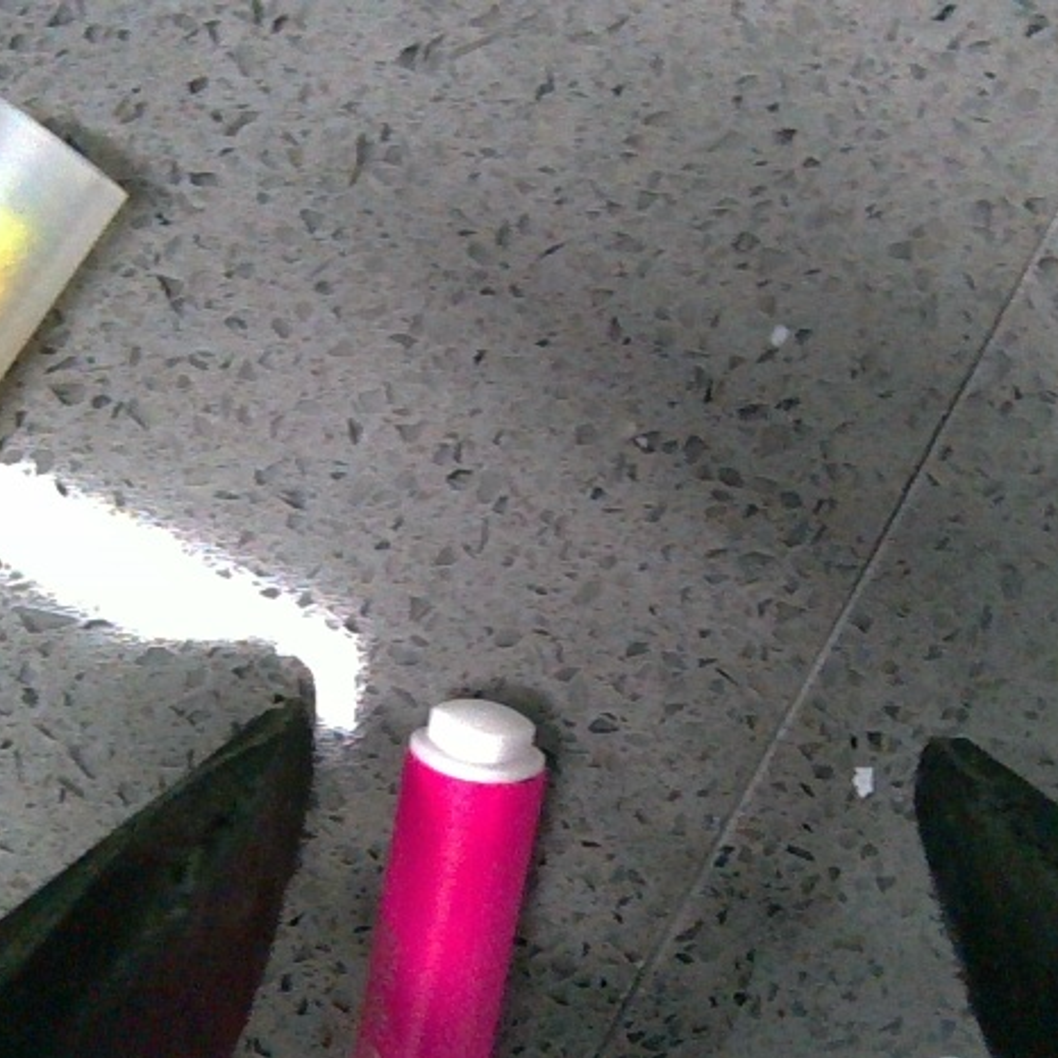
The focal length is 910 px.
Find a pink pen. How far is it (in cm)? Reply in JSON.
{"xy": [452, 911], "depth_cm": 9.3}
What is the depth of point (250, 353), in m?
0.098
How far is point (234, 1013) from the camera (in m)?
0.084
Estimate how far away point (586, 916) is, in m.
0.107
